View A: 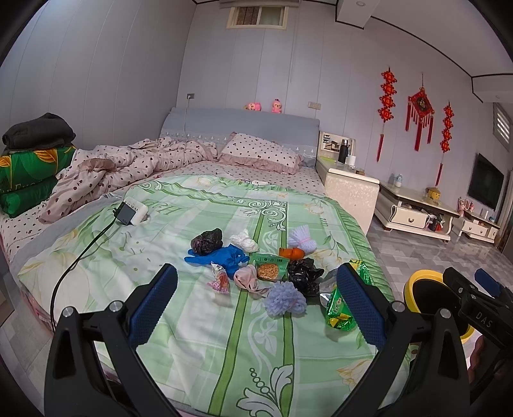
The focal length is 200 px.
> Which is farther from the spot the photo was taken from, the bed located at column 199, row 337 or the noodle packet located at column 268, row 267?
noodle packet
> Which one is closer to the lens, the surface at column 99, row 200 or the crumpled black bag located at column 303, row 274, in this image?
crumpled black bag located at column 303, row 274
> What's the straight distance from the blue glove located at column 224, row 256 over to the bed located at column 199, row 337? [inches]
8
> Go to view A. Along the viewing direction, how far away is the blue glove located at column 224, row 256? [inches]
17
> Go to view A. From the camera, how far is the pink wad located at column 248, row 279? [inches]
14
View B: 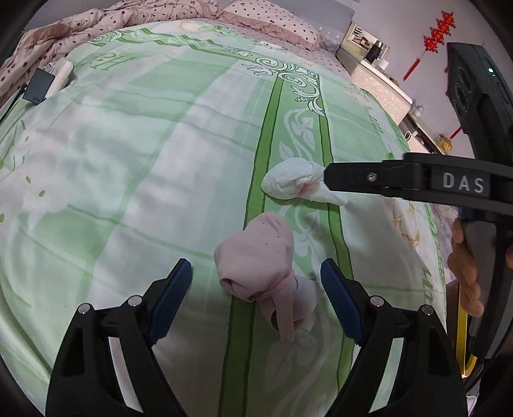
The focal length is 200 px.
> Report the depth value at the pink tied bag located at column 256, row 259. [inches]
4
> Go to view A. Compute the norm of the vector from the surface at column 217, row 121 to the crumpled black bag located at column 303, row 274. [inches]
89
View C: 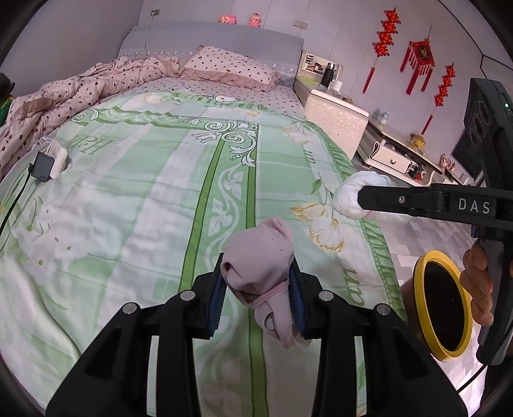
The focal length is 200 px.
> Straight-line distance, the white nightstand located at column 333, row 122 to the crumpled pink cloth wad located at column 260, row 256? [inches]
51
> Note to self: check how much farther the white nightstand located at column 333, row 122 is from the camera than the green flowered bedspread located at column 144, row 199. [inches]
33
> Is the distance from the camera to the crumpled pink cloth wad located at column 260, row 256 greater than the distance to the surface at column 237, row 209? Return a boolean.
False
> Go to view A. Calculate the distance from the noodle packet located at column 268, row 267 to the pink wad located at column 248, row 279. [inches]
3
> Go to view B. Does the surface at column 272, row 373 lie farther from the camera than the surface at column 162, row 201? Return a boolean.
False
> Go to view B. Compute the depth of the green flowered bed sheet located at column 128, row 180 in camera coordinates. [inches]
5
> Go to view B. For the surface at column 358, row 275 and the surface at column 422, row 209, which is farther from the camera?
surface at column 422, row 209
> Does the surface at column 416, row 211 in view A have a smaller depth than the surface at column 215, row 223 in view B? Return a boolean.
False
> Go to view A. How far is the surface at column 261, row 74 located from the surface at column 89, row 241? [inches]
103
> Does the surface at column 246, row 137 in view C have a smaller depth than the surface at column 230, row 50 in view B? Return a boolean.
False
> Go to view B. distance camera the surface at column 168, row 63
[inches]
10
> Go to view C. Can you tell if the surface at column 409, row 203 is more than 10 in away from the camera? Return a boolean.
False
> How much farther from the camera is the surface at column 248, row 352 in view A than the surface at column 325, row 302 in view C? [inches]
6
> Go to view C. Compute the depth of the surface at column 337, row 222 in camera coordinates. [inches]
13
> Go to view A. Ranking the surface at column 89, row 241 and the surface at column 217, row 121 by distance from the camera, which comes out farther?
surface at column 217, row 121
